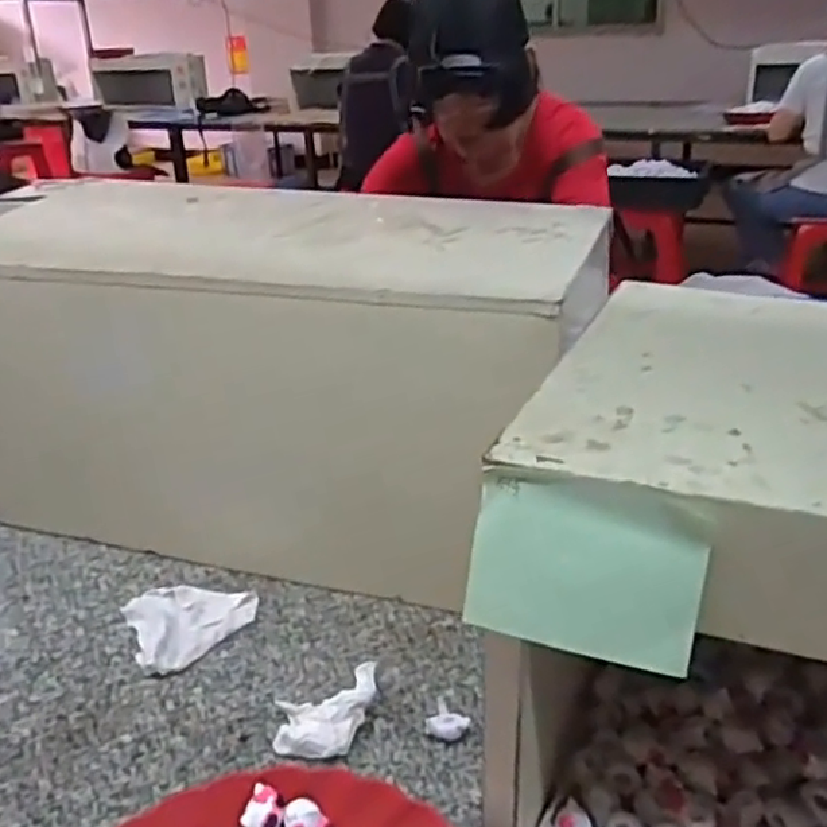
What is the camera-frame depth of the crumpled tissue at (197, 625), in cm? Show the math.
Opposite edges: (136, 640), (259, 601)
Actual size parallel to the image plane: about 10.9 cm
Size in pixels = sqrt((259 - 136)^2 + (640 - 601)^2) = 129 px
Focal length: about 850 px
Distance = focal length * actual size / size in pixels = 850 * 10.9 / 129 = 71.8 cm
